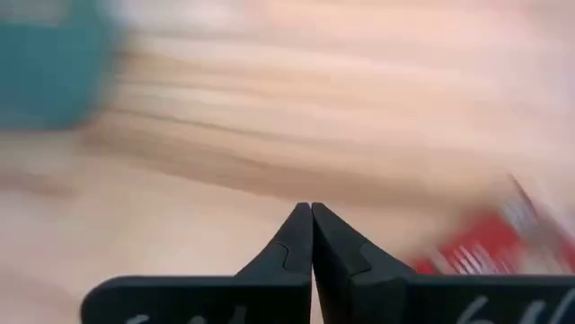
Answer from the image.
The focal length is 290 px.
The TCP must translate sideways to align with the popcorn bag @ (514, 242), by 0.146m to the right.
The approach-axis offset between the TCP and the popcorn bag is 0.072m.
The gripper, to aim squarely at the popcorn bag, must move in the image down.
